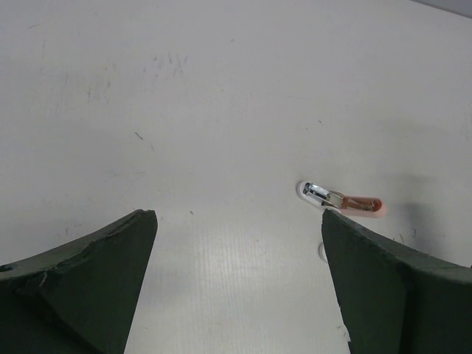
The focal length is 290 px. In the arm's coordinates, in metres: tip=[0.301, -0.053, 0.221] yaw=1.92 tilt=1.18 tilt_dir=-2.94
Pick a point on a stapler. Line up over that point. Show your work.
Stapler: at (341, 199)
Spot straight below the gripper: (181, 240)
Gap right in the image ≈ 0.206 m
Gap up in the image ≈ 0.058 m
Image right, in the arm's axes = (cos(yaw), sin(yaw)) = (cos(1.92), sin(1.92)) = (-0.342, 0.940)
Image up, in the arm's axes = (-sin(yaw), cos(yaw)) = (-0.940, -0.342)
Move = gap right × image right + gap up × image up = 0.206 × (-0.342, 0.940) + 0.058 × (-0.940, -0.342) = (-0.125, 0.174) m
Goal = tip + move = (0.301, -0.053) + (-0.125, 0.174) = (0.176, 0.121) m
Length of the move = √((-0.125)² + 0.174²) = 0.214 m
Lined up before moving (within 0.02 m)? 0.214 ≥ 0.02, so no
